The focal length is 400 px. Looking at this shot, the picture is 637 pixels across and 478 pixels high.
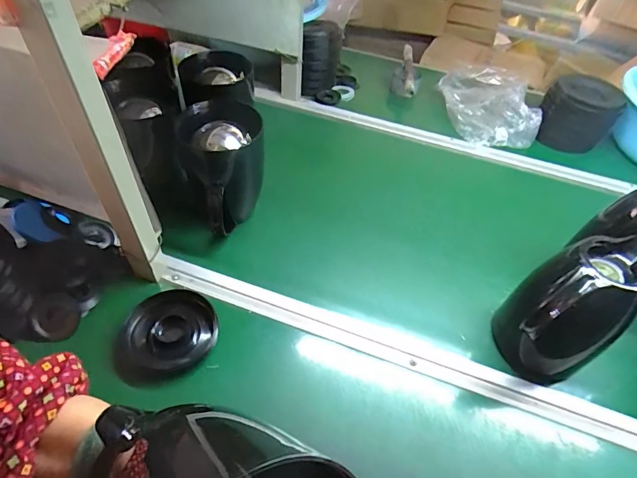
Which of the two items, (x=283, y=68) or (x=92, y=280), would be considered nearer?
(x=92, y=280)

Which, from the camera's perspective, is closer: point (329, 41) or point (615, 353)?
point (615, 353)

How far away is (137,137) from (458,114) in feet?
2.353

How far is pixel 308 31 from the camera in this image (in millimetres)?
937

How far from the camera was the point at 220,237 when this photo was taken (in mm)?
674

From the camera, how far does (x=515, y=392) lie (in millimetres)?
551

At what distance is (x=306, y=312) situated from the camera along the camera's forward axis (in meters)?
0.603

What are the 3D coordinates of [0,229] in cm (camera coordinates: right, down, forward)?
(-40.7, -1.2, 51.1)

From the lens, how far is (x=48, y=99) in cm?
42.8

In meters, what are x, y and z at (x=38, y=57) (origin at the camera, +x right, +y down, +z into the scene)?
(-0.266, -0.172, 0.379)

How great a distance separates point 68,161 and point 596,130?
1.061m

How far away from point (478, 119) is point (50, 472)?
101.3 centimetres

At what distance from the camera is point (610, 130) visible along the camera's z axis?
0.912 metres

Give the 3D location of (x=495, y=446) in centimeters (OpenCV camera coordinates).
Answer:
(22.5, 26.4, 50.8)

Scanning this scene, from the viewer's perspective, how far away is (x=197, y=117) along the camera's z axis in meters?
0.632

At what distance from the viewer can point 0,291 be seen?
1.655 ft

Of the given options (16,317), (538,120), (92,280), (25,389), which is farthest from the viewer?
(538,120)

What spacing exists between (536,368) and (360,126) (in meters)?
0.643

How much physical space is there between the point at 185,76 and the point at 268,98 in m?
0.302

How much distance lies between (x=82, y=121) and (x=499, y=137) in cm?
82.9

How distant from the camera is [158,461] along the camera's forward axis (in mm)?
277

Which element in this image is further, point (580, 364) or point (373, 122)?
point (373, 122)

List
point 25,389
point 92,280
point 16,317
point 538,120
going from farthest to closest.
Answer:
point 538,120 > point 92,280 > point 16,317 > point 25,389
